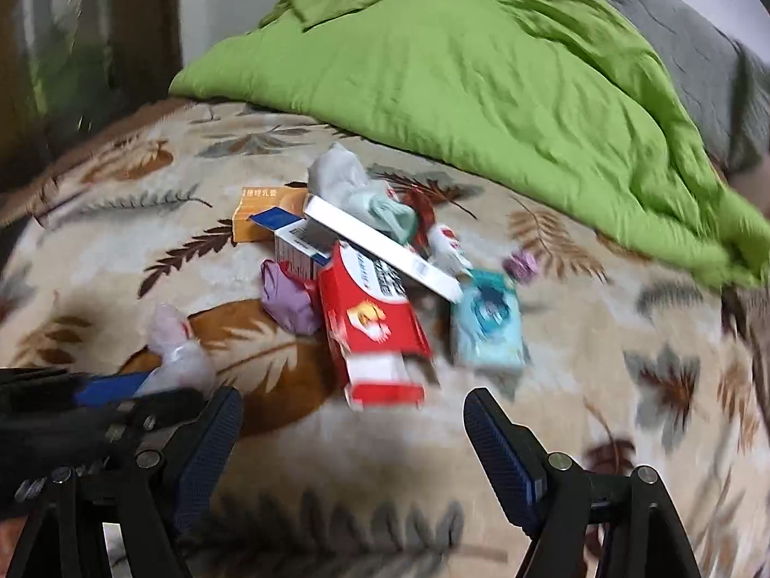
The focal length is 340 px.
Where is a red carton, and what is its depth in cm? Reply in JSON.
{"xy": [378, 345], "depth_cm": 16.9}
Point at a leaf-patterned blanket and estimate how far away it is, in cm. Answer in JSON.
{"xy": [342, 521], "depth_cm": 14.9}
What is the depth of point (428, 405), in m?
0.204
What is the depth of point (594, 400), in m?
0.208
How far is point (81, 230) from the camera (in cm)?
28.8
